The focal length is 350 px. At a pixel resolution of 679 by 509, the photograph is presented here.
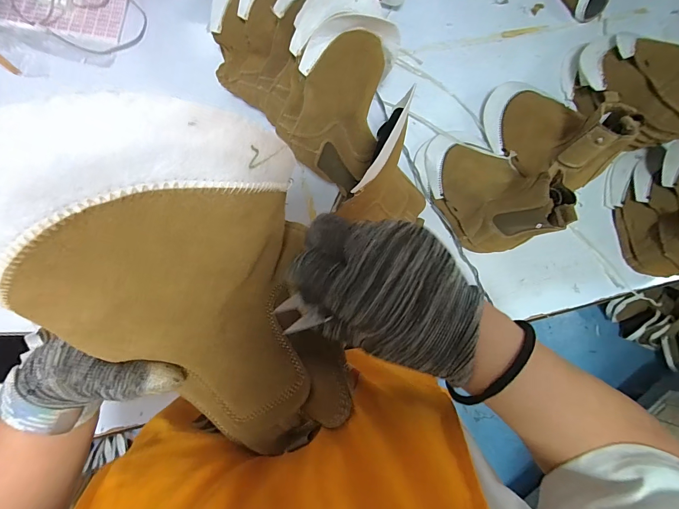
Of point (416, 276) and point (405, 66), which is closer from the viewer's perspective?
point (416, 276)

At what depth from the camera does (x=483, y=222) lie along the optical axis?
59.1 centimetres

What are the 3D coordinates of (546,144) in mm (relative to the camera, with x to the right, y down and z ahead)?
(389, -207, 649)

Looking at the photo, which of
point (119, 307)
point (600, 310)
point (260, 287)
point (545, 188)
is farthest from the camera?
point (600, 310)

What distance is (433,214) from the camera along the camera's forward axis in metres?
0.663

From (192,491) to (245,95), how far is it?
577mm

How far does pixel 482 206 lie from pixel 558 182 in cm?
11.4

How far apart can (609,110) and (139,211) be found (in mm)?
676

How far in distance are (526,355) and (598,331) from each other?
167.4 cm

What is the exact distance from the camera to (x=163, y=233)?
149 mm

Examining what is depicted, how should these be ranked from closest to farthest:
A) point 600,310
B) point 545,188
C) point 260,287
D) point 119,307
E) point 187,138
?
point 187,138
point 119,307
point 260,287
point 545,188
point 600,310

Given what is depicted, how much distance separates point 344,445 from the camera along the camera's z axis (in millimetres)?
216

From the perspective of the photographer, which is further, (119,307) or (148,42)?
(148,42)

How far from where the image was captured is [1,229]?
11.9cm

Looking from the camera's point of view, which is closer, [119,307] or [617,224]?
[119,307]

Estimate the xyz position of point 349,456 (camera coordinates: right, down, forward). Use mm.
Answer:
(6, 122, 207)

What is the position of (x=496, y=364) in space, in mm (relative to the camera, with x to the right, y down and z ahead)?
(97, 68, 214)

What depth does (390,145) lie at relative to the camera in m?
0.425

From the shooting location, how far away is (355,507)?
0.179 meters

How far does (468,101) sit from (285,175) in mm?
657

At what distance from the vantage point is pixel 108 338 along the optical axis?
0.182m

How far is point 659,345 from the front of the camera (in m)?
1.521

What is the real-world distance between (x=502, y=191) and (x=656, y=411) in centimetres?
148.9
